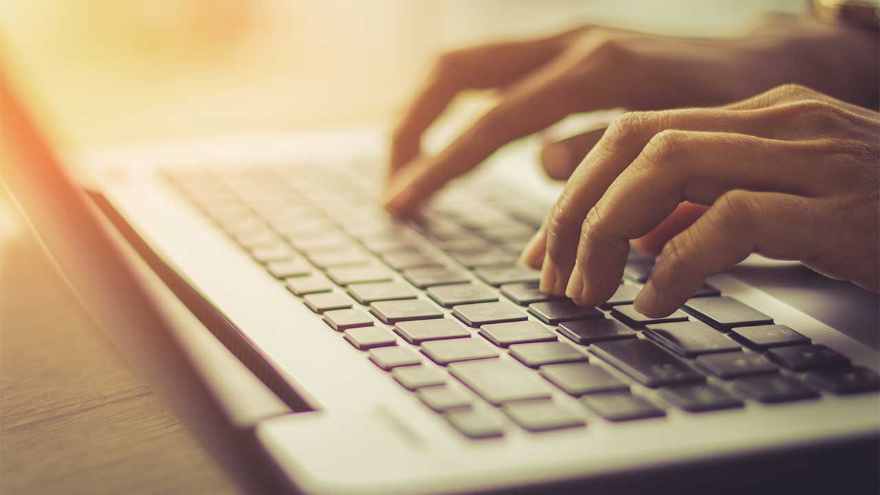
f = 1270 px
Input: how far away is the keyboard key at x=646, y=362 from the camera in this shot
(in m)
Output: Maybe 0.319 m.
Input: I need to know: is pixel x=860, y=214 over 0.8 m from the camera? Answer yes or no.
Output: no
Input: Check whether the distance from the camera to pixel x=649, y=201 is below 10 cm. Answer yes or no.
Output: no
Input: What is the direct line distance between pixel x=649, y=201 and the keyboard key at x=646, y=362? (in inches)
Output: Approximately 2.1 in.
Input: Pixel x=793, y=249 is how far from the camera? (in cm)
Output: Approximately 34.0 cm.
